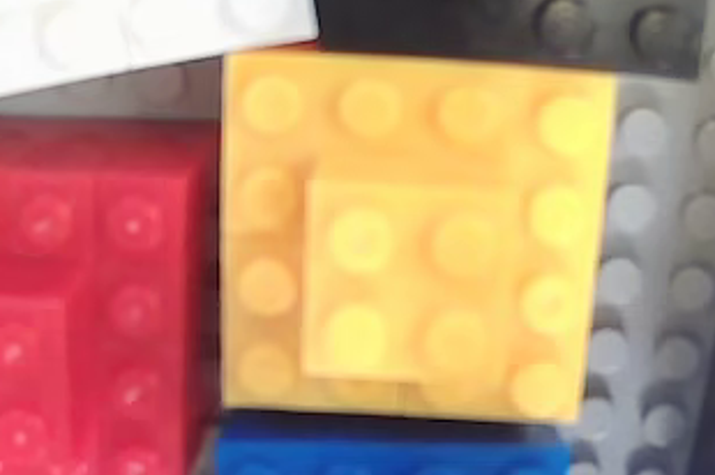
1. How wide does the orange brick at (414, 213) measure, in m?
roughly 0.032 metres
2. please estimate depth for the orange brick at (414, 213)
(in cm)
roughly 10.0 centimetres
